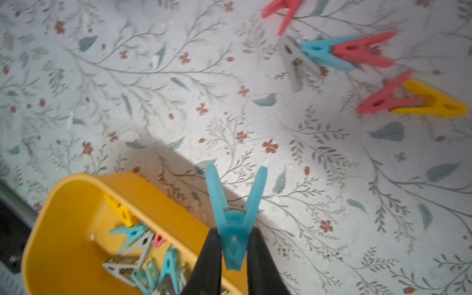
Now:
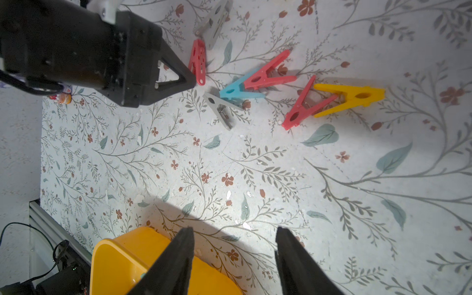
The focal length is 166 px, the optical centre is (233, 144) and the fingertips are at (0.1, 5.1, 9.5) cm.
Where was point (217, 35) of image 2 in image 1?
out of view
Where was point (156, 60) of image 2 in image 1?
out of view
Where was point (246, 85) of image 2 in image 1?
[337, 50]
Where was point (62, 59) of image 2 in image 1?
out of view
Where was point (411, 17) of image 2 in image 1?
out of view
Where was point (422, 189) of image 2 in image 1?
[453, 202]
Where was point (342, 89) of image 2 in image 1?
[433, 94]
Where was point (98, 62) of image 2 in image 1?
out of view
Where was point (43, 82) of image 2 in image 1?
out of view
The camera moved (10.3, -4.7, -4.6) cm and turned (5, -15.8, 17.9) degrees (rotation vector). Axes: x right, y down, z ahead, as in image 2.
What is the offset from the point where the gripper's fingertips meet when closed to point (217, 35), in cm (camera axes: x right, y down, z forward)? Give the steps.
Same point in image 1: out of view, so can't triangulate
Depth by eye ≈ 21.4 cm
Right of the camera ≈ -2.1 cm
Down from the camera ≈ -13.2 cm
Offset = (right, down, depth) - fingertips = (-2.1, -13.2, 21.4) - (0.1, 5.1, 9.5) = (-2.2, -18.3, 11.9) cm
Between the fingers? no
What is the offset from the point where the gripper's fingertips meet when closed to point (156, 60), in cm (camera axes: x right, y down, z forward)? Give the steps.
Same point in image 1: out of view, so can't triangulate
Depth by eye ≈ 14.6 cm
Right of the camera ≈ -6.8 cm
Down from the camera ≈ -7.0 cm
Offset = (right, down, depth) - fingertips = (-6.8, -7.0, 14.6) - (0.1, 5.1, 9.5) = (-6.9, -12.1, 5.1) cm
Between the fingers? no
